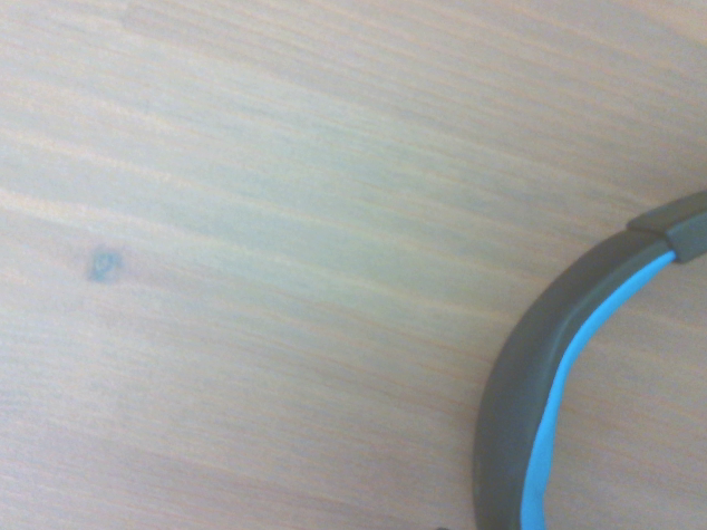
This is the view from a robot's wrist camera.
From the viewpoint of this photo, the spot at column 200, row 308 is 6.2 inches away.
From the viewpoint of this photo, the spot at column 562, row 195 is 6.4 inches away.
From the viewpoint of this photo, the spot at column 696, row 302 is 6.5 inches away.
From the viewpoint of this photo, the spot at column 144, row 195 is 6.1 inches away.
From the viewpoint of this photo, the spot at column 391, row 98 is 6.2 inches away.
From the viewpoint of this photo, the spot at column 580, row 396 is 6.5 inches away.
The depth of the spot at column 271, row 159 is 6.2 inches.
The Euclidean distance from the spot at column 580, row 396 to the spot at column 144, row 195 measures 4.5 inches.
